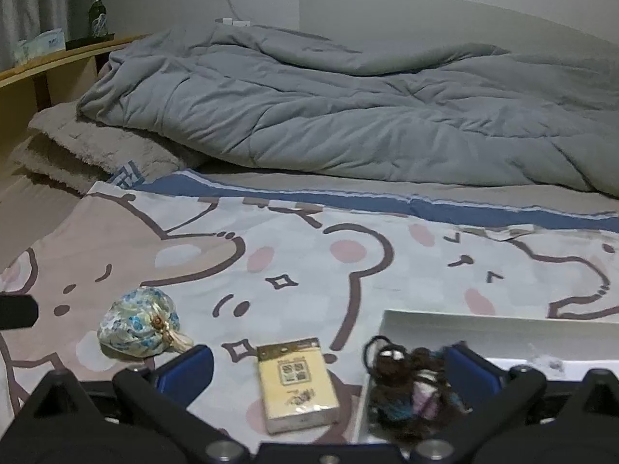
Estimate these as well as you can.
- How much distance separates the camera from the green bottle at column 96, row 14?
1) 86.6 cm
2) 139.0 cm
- 1
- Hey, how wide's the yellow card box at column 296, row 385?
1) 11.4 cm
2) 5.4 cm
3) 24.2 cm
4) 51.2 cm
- 2
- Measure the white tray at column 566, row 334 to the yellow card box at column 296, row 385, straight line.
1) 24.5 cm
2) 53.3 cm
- 1
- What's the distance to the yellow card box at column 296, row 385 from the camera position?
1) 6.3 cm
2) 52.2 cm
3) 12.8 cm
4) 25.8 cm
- 4
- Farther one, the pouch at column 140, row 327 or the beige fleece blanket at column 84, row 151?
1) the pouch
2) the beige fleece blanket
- 2
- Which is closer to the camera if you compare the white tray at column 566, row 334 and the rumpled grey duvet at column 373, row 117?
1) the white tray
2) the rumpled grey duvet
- 1
